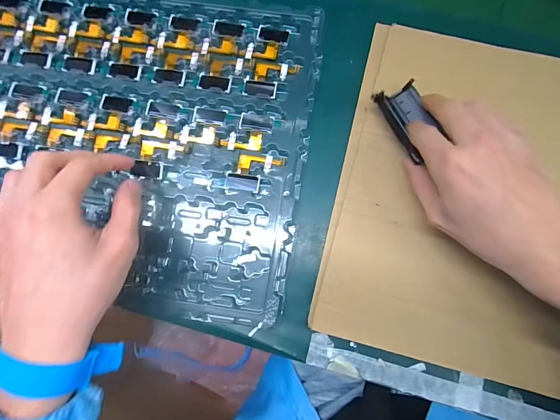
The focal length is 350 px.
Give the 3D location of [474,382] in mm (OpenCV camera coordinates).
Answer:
(164, 146, 277)

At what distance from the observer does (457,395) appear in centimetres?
27.6

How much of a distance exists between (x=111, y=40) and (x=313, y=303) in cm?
32.5

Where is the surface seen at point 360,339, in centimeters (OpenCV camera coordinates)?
(7.0, 11.1, 29.2)

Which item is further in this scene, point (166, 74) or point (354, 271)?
point (166, 74)

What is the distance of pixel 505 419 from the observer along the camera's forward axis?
26.8 cm

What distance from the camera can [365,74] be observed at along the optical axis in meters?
0.328

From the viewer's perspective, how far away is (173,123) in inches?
13.40

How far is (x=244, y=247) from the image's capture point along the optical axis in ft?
1.033

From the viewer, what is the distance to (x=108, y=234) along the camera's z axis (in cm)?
25.3

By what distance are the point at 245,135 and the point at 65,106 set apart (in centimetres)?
17.6

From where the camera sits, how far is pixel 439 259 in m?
0.276

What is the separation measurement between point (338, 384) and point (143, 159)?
0.323 metres

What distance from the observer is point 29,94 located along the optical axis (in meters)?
0.360

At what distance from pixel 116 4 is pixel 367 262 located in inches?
14.10

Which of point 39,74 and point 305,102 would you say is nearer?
point 305,102

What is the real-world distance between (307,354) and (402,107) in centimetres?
23.8

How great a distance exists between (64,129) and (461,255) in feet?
1.240

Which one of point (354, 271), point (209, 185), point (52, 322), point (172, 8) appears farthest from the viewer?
point (172, 8)

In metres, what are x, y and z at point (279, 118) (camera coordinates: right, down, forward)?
(0.001, -0.087, 0.331)

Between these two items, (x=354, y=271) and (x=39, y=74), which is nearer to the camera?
(x=354, y=271)

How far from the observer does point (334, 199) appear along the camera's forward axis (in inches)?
12.28

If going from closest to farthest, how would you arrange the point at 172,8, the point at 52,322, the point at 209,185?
1. the point at 52,322
2. the point at 209,185
3. the point at 172,8
